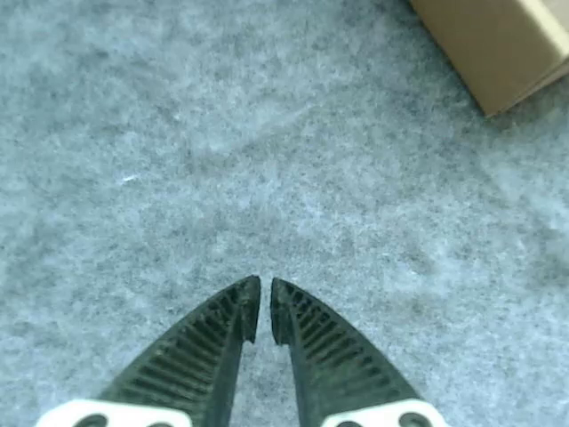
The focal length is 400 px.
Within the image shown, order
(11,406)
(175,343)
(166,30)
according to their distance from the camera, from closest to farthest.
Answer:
(175,343)
(11,406)
(166,30)

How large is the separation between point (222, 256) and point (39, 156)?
0.073 m

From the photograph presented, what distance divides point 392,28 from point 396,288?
0.097m

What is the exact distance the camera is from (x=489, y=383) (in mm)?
134

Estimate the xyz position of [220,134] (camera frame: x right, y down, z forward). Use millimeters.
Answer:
(-26, -28, 143)

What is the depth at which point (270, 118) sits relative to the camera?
0.144m

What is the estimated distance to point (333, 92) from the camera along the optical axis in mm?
147

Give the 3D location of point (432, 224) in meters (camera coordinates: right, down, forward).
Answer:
(0.048, 0.004, 0.141)

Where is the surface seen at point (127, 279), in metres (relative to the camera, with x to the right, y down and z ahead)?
(-0.056, 0.022, 0.134)

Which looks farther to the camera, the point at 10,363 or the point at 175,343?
the point at 10,363

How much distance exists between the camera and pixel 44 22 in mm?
147

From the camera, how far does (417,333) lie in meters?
0.135

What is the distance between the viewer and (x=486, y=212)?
0.142 metres

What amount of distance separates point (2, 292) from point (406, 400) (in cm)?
13.0

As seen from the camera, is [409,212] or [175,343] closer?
[175,343]

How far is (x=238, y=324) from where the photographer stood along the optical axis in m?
0.103

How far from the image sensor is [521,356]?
0.444ft

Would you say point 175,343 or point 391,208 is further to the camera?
point 391,208

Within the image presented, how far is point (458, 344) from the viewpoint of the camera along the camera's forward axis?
0.135 meters

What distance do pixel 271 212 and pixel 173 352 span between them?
6.2 centimetres

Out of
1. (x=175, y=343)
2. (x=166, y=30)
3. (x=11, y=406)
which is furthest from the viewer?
(x=166, y=30)

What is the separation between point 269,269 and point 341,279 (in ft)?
0.081

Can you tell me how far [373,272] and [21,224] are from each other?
120mm
